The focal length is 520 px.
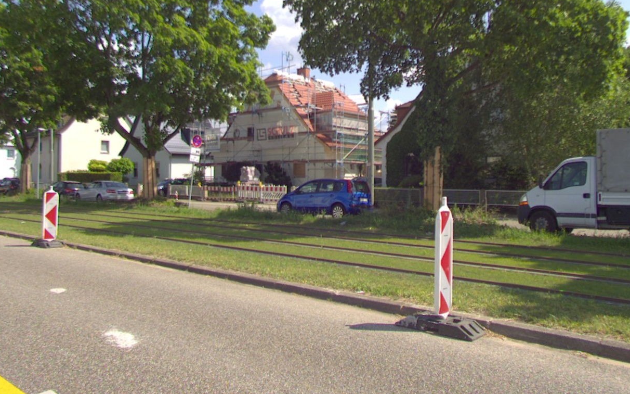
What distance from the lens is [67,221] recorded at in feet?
62.8

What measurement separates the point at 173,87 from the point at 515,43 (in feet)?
54.6

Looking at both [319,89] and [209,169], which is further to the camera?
[209,169]

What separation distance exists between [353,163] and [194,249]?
86.9ft

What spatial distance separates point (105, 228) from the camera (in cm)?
1624

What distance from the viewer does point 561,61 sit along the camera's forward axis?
45.9ft

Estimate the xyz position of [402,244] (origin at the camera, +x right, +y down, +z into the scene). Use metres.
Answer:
(2.00, 1.04, 12.00)

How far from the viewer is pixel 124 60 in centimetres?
3155

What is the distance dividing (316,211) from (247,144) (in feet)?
79.1

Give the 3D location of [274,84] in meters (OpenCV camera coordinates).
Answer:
(-3.10, -8.32, 39.08)

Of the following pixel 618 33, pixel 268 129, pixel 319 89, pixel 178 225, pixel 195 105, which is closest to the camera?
pixel 618 33

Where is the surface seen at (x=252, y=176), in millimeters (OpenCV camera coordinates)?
(-4480, -1421, 36883)

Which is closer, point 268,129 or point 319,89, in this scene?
point 268,129

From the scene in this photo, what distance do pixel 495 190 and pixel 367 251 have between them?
15.6 metres

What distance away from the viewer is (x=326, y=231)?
15.4m

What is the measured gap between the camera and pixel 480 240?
12.9 metres

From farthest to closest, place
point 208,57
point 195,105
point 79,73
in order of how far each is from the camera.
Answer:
point 195,105 → point 79,73 → point 208,57

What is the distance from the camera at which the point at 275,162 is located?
4038 centimetres

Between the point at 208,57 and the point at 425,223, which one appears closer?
the point at 425,223

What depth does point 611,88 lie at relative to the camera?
1370cm

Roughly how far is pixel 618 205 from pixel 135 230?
524 inches

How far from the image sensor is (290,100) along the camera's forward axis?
39691mm

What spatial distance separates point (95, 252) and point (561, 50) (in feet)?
40.3
